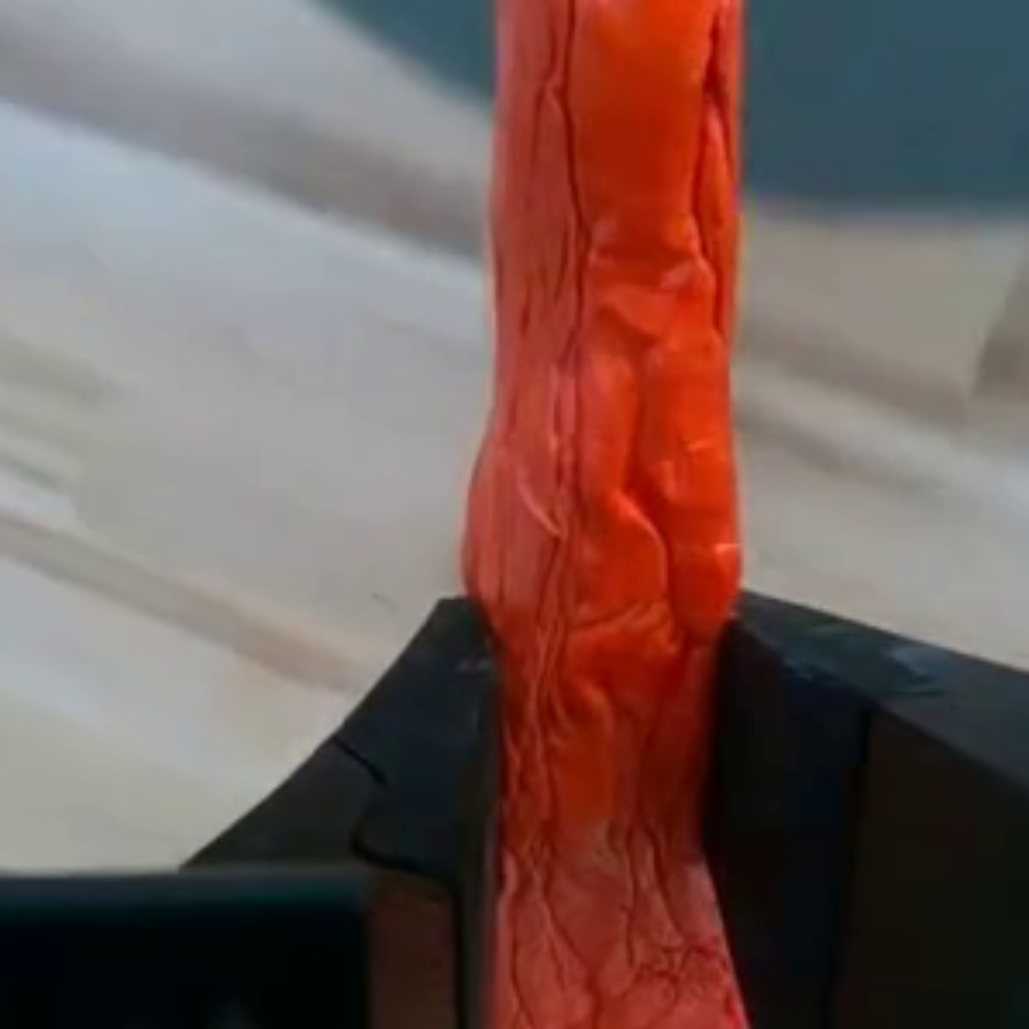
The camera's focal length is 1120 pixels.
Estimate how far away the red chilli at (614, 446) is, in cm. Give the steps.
Physical span ≈ 2.1 cm
Endpoints: (482, 448), (733, 446)
Span in pixels = sqrt((733 - 482)^2 + (448 - 446)^2) = 251 px
Depth = focal length * physical span / span in pixels = 1120 * 2.1 / 251 = 9.4 cm
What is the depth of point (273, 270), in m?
0.229
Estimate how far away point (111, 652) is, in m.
0.258
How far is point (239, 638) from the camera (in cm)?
24.9
